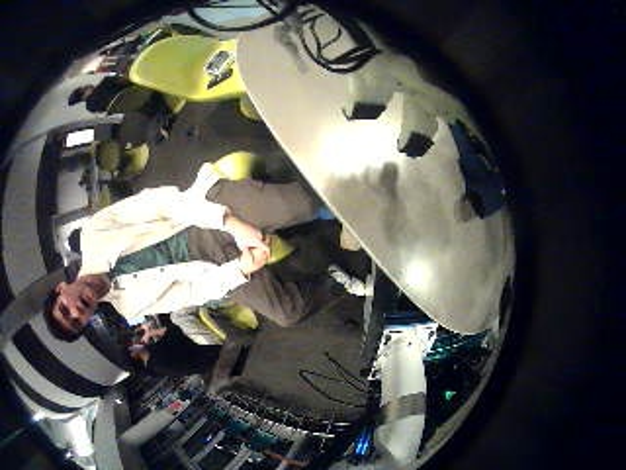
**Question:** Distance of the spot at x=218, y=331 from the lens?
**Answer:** 106.8 cm

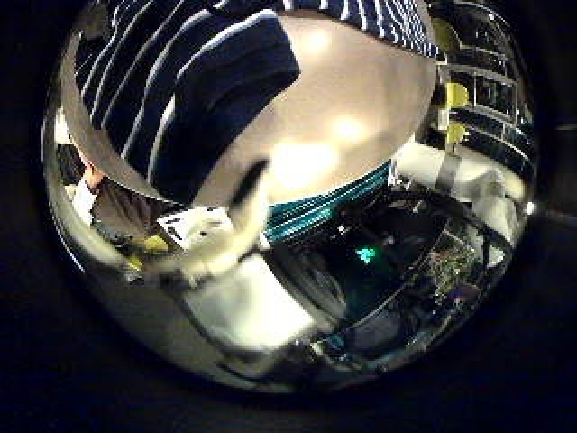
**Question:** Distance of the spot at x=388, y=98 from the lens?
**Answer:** 14.3 cm

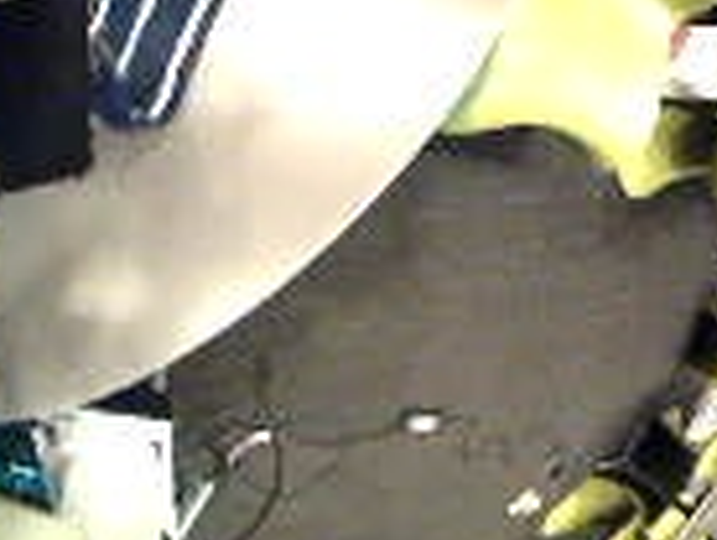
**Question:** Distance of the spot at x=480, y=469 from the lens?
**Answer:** 159.3 cm

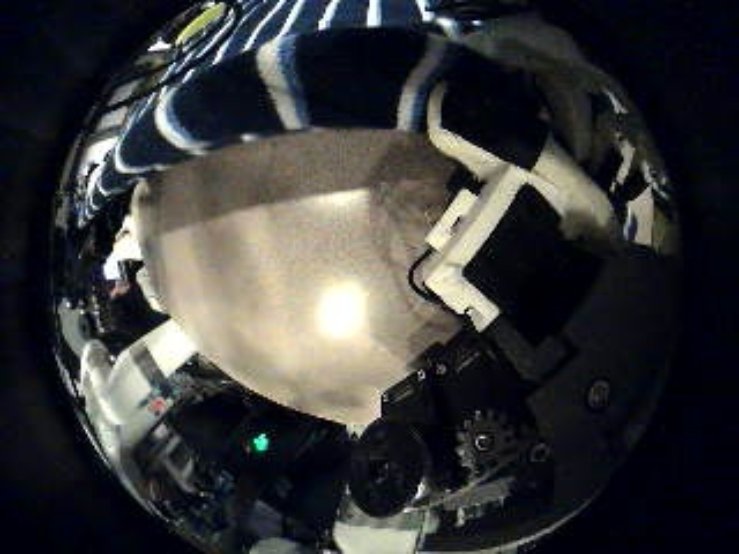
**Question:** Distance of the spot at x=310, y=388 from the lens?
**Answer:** 12.2 cm

